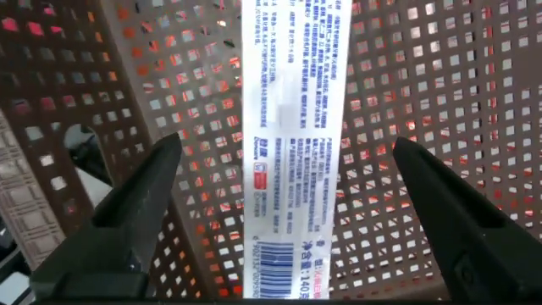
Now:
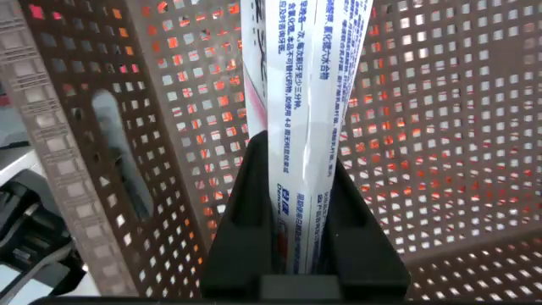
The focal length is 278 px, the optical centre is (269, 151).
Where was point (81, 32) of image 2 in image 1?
[52, 65]
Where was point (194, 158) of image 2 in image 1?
[187, 184]
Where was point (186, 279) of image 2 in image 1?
out of view
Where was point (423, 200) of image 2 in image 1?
hidden
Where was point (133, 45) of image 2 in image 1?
[116, 69]
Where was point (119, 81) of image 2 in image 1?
[100, 112]
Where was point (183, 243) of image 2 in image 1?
[177, 278]
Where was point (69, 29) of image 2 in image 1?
[36, 63]
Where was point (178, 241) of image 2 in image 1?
[171, 277]
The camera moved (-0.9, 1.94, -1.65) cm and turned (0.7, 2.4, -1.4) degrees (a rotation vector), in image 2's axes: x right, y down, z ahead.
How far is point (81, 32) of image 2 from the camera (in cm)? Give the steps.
Match in image 1: (52, 65)
Lens distortion: small
Corrected for the turn = (52, 65) rotated by (-0.7, -2.4, 1.4) degrees = (36, 60)
Disparity in x = 36 - 81 = -45 px
Pixels from centre = 36 - 269 = -233 px
Depth = (focal length * move right - pixels from centre * move ahead) / disparity = (278 * (-0.9) - (-233) * (-1.65)) / (-45) = (-250.2 - 384.45) / (-45) = -634.65 / (-45) = 14.1 cm
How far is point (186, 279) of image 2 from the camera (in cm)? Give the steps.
Match in image 1: out of view, so can't triangulate
Depth ~ 18.6 cm
